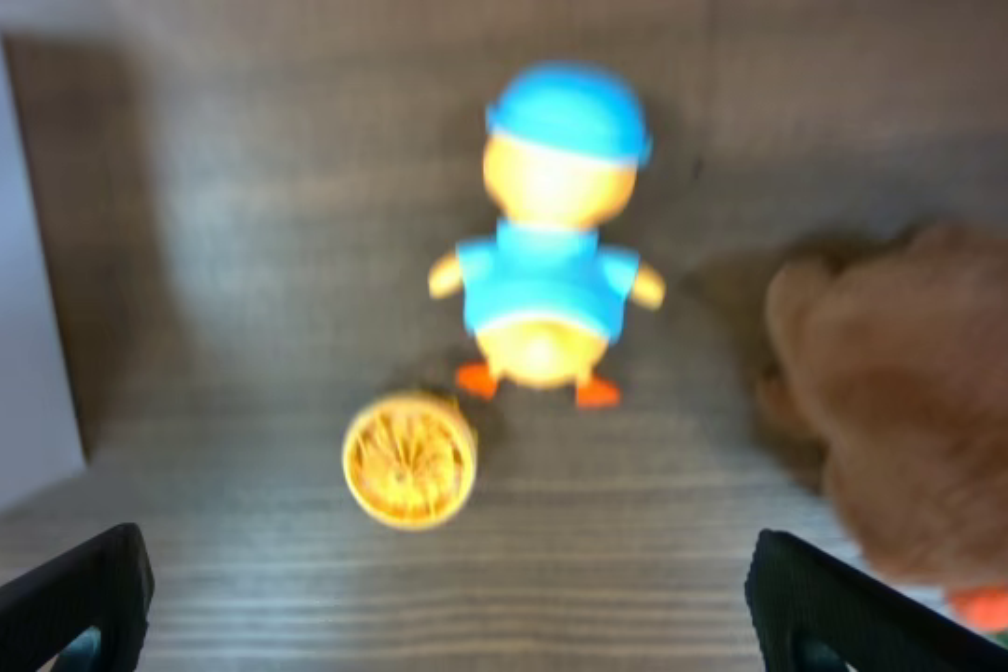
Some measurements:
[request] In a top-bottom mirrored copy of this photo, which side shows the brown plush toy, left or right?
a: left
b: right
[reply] b
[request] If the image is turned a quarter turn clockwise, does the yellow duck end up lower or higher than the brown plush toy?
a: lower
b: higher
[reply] b
